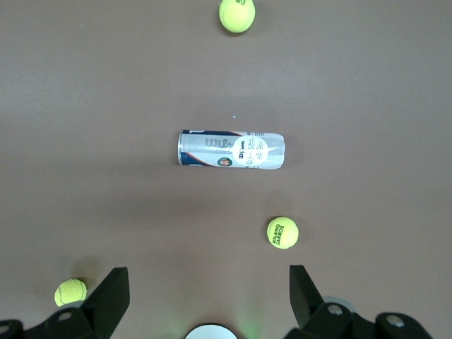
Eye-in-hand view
Is the gripper lined up with the tennis can located at [215, 148] to within 3 centimetres?
no
How much does the wrist need to advance for the fingertips to be even with the tennis can located at [215, 148]? In cm, please.
around 37.9 centimetres
